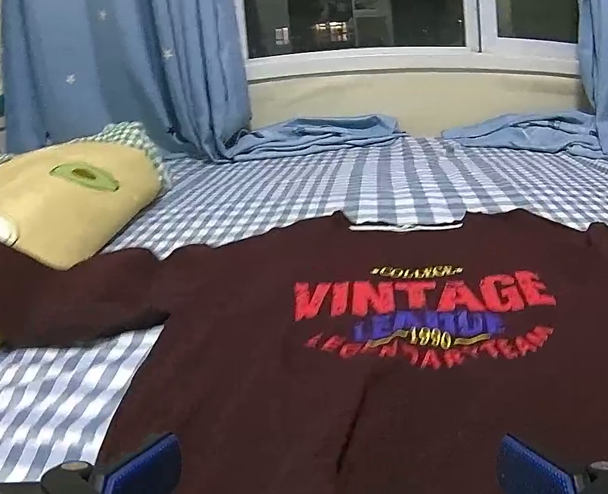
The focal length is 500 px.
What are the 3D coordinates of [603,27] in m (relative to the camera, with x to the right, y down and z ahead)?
(0.860, -0.693, 1.177)

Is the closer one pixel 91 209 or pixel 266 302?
pixel 266 302

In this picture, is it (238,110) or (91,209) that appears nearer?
(91,209)

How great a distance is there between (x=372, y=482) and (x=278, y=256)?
420mm

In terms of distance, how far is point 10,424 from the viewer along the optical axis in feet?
1.25

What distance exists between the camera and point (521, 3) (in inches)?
57.61

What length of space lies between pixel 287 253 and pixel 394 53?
1128mm

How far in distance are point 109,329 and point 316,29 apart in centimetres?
141.6

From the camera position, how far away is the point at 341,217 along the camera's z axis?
30.05 inches

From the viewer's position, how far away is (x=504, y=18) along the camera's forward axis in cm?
149.3

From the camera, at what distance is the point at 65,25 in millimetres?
1481

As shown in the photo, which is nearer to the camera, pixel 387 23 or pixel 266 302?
pixel 266 302

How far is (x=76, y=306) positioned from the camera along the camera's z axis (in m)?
0.55

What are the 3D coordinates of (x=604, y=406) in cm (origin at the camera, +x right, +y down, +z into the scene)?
(22.4, 11.3, 30.7)

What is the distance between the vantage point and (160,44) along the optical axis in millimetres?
1442

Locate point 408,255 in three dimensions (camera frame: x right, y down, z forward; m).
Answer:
(0.135, 0.010, 0.636)

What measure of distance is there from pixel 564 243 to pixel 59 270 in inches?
27.18

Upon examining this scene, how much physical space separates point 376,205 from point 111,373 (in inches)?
22.41

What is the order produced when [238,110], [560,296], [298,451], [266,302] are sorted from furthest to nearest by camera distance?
[238,110] → [266,302] → [560,296] → [298,451]

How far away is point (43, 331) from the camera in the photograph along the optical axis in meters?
0.51

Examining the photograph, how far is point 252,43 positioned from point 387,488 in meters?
1.66

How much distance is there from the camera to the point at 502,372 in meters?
0.37

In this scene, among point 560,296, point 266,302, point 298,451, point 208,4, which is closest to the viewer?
point 298,451
